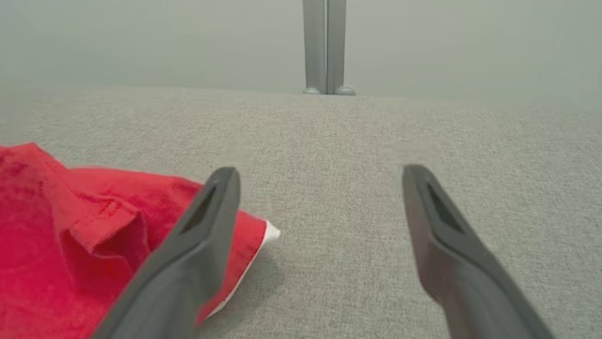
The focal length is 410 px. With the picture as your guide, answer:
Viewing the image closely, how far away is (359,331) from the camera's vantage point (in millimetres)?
203

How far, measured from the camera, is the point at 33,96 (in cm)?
43.0

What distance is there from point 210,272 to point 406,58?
2.142ft

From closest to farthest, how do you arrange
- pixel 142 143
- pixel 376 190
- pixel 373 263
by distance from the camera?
1. pixel 373 263
2. pixel 376 190
3. pixel 142 143

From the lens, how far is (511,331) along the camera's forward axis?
66 mm

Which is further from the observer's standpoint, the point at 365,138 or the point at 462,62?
the point at 462,62

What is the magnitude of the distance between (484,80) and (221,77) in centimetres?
44.9

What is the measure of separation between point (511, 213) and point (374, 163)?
9.9 cm

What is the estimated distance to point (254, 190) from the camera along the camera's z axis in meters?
0.285

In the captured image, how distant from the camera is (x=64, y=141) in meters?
0.346

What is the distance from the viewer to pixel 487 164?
0.314 m

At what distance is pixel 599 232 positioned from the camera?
0.255 m

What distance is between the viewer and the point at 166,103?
40.9cm

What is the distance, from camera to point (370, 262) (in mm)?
235

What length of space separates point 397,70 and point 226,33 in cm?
29.5

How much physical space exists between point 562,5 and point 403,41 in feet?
0.769

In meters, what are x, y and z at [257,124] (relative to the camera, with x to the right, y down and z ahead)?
(-0.038, -0.040, 0.367)

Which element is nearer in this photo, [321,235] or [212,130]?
[321,235]

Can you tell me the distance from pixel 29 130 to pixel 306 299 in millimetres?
302

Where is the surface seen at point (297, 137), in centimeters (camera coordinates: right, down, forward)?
(-0.3, -2.7, 34.4)

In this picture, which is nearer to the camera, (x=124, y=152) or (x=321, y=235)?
(x=321, y=235)

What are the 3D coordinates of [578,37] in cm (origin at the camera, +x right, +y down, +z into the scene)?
(42.6, -20.2, 60.9)

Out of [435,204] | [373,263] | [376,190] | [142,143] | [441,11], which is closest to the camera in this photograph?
[435,204]
